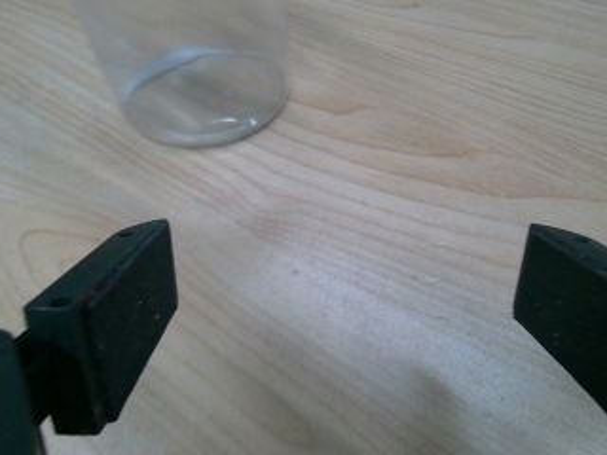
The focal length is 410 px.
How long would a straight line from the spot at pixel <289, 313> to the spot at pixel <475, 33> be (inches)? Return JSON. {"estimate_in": 7.4}
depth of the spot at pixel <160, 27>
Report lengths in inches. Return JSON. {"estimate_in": 8.9}
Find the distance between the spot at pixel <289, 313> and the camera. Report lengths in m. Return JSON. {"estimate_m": 0.133}
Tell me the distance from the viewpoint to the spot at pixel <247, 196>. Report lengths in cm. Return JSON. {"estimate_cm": 16.0}
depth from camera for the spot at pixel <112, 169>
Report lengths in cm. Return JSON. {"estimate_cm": 16.9}
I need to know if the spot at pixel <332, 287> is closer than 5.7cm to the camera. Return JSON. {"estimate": false}
